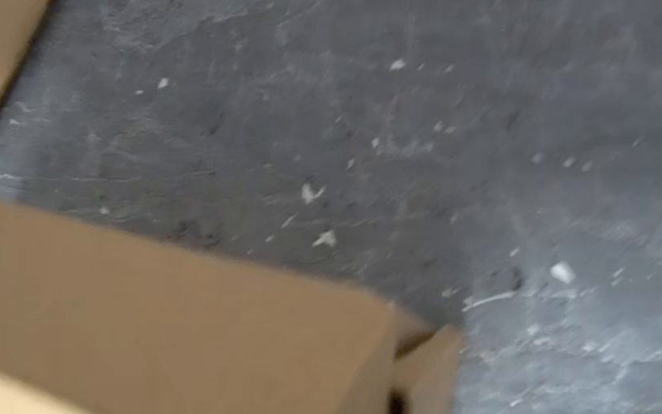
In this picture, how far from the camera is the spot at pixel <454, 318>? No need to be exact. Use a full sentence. The spot at pixel <454, 318> sits 0.25m from the camera.
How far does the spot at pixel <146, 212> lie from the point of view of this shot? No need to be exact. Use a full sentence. The photo places the spot at pixel <146, 212> at a depth of 0.31m.
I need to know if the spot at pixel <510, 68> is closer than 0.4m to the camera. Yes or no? yes
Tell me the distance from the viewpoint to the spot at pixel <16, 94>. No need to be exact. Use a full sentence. From where the picture was taken, the spot at pixel <16, 94> is about 0.35m away.
